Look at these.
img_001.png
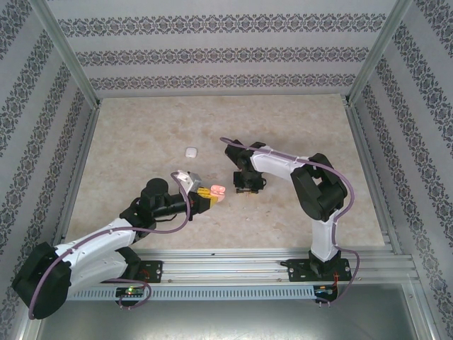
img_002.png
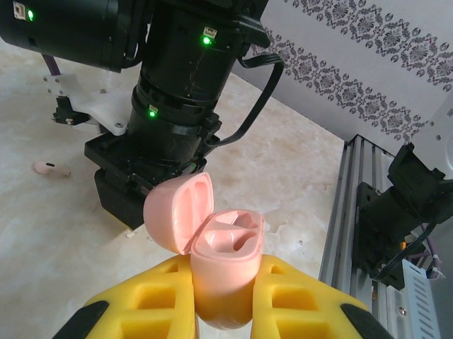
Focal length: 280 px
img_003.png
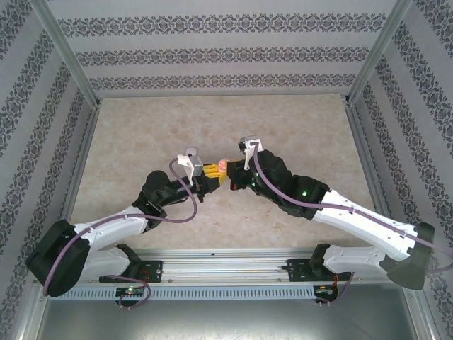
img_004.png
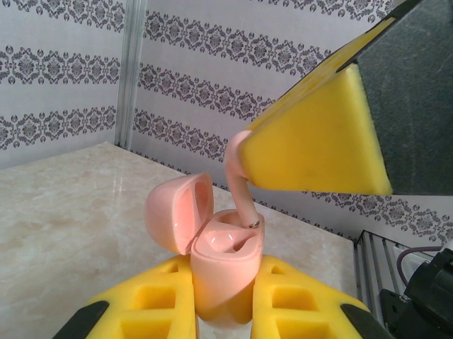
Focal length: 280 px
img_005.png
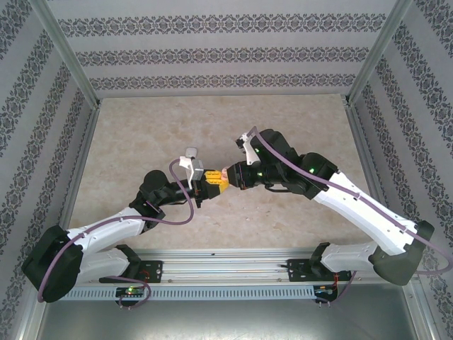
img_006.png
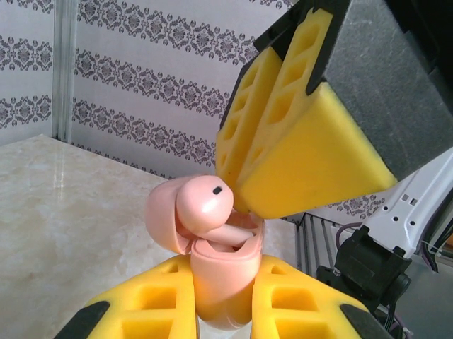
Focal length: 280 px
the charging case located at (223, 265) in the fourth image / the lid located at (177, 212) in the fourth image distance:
1.9 cm
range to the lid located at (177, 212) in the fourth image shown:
7.9 cm
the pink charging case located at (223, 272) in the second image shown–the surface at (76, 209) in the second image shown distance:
24.1 cm
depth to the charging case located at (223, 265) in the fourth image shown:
7.3 cm
